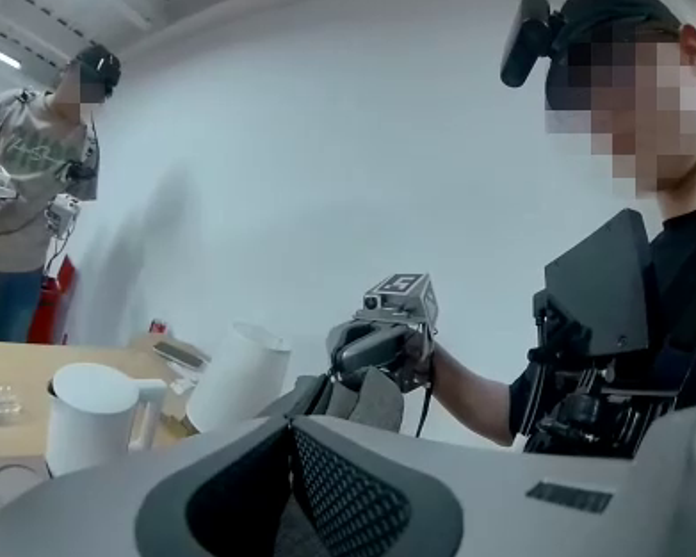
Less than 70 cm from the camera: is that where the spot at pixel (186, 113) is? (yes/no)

No

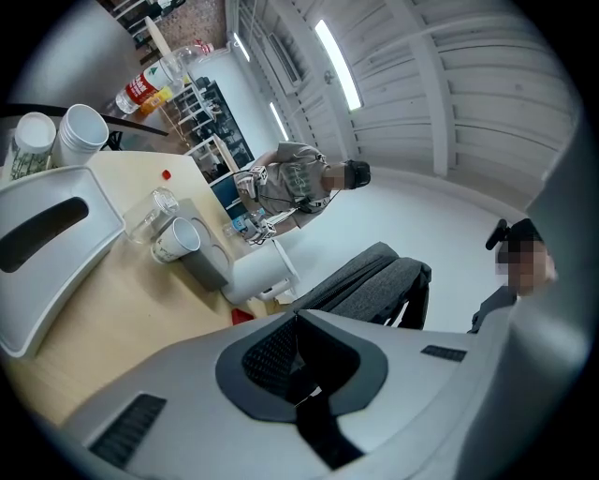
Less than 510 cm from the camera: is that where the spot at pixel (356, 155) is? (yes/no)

Yes

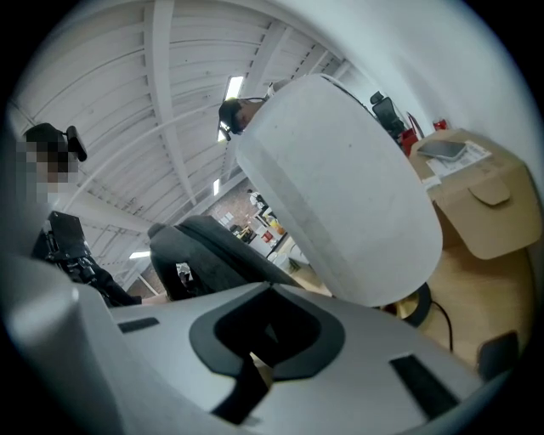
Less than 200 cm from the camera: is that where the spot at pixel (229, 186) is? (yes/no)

No

